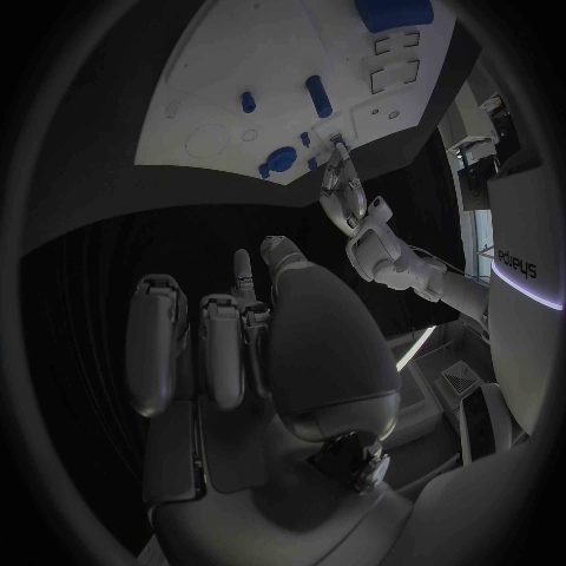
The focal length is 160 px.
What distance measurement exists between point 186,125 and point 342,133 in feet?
0.877

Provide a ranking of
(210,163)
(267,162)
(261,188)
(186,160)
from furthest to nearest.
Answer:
(261,188) > (267,162) > (210,163) > (186,160)

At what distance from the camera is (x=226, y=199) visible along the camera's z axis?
0.398 metres

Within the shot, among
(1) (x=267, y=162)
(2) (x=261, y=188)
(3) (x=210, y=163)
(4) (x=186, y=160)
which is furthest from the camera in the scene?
(2) (x=261, y=188)

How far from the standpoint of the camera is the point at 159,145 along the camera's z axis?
0.432ft

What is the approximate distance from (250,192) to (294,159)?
0.179 metres

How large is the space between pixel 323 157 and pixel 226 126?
26.4cm

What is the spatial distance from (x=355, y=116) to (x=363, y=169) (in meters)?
0.376

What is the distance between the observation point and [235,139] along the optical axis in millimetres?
191

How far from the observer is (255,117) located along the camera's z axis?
14.9 cm

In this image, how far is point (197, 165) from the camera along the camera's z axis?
208 millimetres

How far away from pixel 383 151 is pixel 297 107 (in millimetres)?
388

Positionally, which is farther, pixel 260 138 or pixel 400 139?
pixel 400 139

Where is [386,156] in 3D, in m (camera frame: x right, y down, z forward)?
(0.359, -0.342, 0.398)

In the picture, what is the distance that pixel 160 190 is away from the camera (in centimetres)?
21.9

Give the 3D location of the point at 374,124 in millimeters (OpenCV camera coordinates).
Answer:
(183, -246, 215)

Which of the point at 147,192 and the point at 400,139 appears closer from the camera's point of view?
the point at 147,192

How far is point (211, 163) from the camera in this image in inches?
8.66

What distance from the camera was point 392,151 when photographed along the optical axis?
1.195 feet

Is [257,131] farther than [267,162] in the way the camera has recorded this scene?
No

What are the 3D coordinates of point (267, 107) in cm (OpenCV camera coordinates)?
(-1.4, -16.2, 14.0)

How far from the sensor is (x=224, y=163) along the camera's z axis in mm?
236

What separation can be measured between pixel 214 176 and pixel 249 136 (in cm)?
10.8
